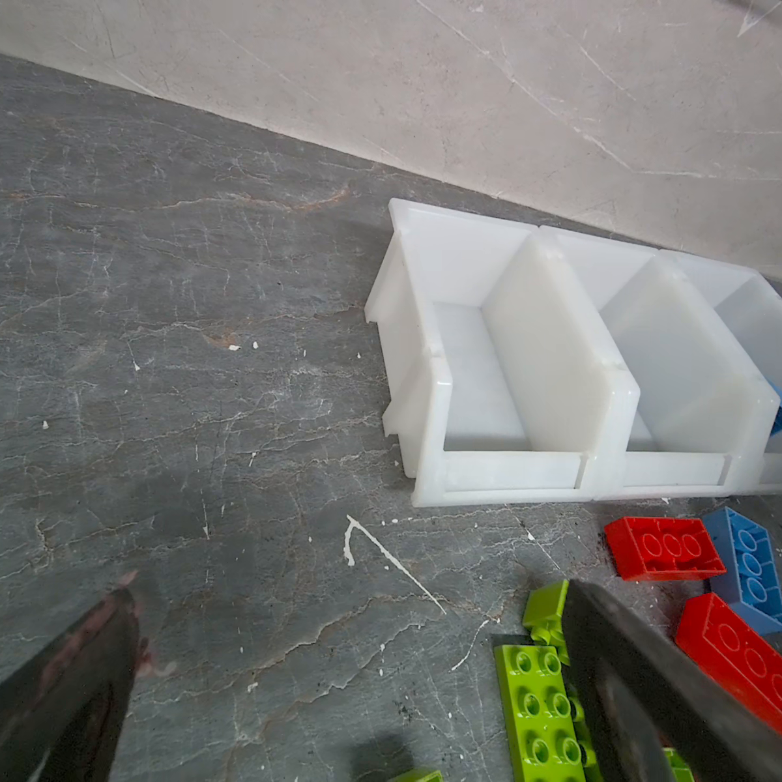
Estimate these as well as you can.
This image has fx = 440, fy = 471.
Q: If a line-scan sensor read this frame column by column starting from the right edge, which would it capture first, the blue rectangular plastic brick at column 746, row 588 or the green brick at column 547, row 756?
A: the blue rectangular plastic brick
Q: Is the green brick at column 547, row 756's center x pixel coordinate greater than the blue rectangular plastic brick at column 746, row 588's?
A: no
